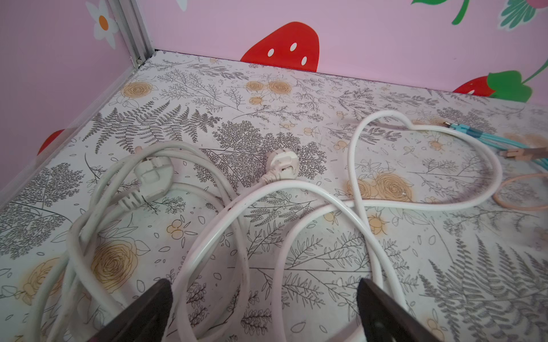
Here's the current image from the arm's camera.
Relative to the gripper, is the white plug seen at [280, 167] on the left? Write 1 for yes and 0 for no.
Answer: 0
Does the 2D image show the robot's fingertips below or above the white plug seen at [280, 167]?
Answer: below
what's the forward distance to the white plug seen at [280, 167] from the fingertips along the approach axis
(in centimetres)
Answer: 10.3 centimetres
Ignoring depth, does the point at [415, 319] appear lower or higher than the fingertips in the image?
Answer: lower
